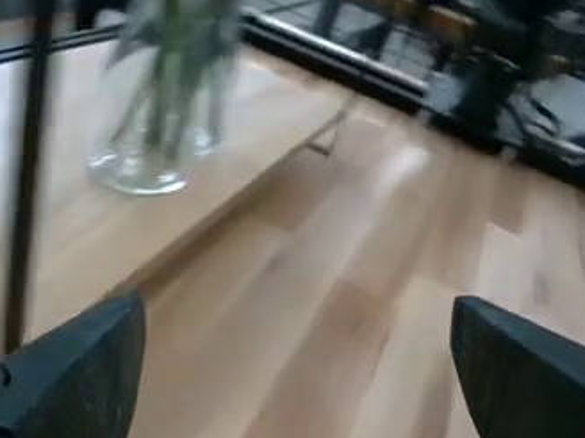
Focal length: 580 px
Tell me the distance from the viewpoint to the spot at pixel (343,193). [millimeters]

About 496 mm.

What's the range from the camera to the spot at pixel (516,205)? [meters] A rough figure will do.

About 0.59 m.

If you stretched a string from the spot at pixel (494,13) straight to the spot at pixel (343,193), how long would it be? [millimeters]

About 304 mm.

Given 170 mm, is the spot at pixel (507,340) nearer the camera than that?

Yes.

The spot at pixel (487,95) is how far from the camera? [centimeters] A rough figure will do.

About 69 cm.

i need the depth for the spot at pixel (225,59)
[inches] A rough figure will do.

About 13 in.

